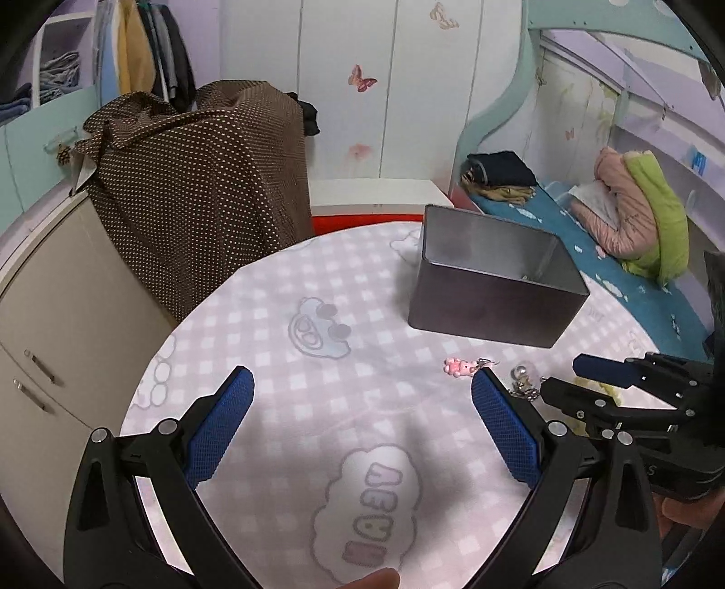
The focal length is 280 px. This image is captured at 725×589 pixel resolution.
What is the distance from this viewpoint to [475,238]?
0.841 feet

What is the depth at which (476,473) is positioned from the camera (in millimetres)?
139

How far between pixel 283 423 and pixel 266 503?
0.057m

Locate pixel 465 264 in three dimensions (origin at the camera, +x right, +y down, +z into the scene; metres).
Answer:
(0.109, -0.029, 0.282)

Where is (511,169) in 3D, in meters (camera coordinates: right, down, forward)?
(0.674, -0.553, 1.049)

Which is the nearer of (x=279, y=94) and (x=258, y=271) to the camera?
(x=258, y=271)

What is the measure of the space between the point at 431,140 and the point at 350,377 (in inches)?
51.57

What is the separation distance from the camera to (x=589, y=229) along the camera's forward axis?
0.978 m

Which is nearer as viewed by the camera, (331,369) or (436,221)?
(331,369)

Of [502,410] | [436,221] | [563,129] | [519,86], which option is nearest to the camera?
[502,410]

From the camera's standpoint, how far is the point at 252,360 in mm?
197

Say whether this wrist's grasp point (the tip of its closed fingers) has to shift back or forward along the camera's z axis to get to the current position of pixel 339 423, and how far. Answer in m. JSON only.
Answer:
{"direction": "forward", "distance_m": 0.036}

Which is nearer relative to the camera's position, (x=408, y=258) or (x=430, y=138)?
(x=408, y=258)

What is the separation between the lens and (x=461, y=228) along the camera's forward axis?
0.830 ft

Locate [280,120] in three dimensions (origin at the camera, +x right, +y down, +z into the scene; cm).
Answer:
(-21.8, -44.9, 60.8)

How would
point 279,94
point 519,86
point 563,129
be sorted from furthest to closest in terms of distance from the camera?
point 563,129
point 519,86
point 279,94

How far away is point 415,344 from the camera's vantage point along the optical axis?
0.216m

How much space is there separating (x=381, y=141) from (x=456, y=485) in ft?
4.344

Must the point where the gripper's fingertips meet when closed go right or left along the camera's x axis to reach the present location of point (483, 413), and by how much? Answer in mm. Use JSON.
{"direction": "right", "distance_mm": 49}

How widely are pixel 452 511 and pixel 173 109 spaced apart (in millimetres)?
1140

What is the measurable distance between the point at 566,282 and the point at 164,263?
0.849 m

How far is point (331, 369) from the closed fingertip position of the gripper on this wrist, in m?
0.074

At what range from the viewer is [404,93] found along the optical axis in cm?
100.8

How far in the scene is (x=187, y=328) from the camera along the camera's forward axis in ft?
0.700

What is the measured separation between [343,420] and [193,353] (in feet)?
0.441

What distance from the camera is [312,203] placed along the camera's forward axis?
106.4 centimetres

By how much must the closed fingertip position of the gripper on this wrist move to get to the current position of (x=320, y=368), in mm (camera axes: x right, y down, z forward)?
(-31, 22, 66)
